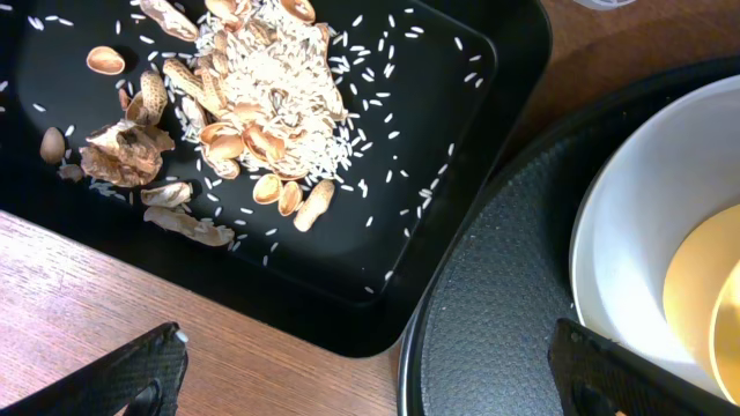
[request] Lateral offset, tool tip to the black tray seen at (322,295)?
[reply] Left: 1.1 inches.
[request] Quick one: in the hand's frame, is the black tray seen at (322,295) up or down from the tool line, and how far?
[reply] Down: 2.8 inches.
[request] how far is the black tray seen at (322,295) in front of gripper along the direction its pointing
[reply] 4.2 inches.
